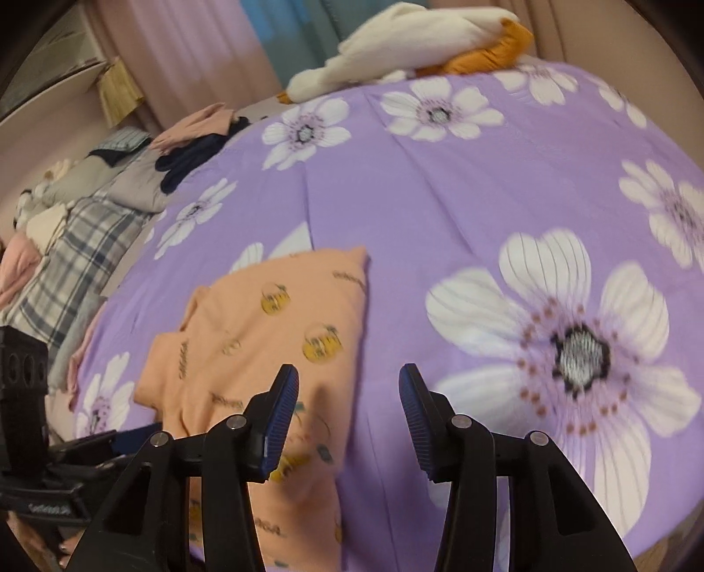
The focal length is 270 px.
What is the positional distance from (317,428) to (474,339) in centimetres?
10.7

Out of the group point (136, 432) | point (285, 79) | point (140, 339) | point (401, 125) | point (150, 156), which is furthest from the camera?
point (285, 79)

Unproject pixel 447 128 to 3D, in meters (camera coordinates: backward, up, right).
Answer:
(-0.381, 0.302, 0.167)

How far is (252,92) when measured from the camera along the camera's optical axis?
1048mm

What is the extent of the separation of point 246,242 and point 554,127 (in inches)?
21.19

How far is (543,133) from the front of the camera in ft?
0.942

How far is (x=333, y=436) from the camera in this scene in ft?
0.449

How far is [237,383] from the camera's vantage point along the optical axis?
0.532 feet

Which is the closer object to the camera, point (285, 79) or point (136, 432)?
point (136, 432)

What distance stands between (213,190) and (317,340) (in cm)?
63.0

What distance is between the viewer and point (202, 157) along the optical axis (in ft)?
2.068

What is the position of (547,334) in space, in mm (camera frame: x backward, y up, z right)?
(-138, -20, 123)

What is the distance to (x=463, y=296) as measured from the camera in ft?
0.594

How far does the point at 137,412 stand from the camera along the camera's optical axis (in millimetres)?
227

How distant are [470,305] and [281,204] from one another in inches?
12.46

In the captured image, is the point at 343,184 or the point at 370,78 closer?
the point at 343,184

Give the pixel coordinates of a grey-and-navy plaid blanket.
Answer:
(75,255)

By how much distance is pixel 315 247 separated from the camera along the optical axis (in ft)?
0.916
